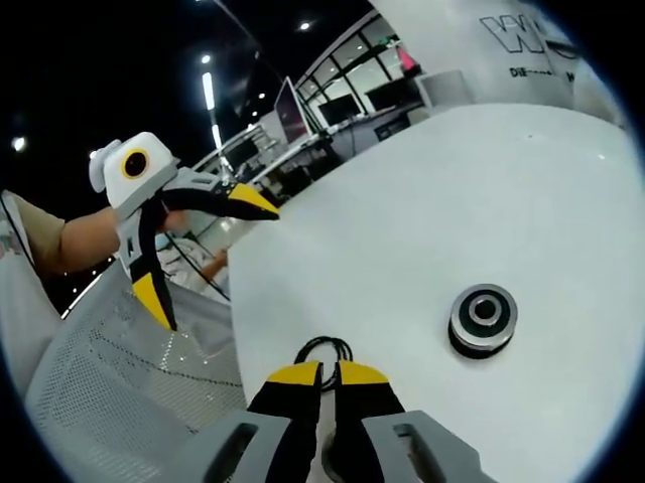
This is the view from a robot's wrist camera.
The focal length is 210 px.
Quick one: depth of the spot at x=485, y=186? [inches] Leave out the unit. 7.6
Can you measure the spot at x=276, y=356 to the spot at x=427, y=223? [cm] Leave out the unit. 19.3
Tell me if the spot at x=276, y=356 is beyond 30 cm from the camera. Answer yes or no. no
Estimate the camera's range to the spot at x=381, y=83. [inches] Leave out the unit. 98.4
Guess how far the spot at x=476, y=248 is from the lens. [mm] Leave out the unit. 144
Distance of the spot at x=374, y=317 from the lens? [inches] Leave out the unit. 5.9
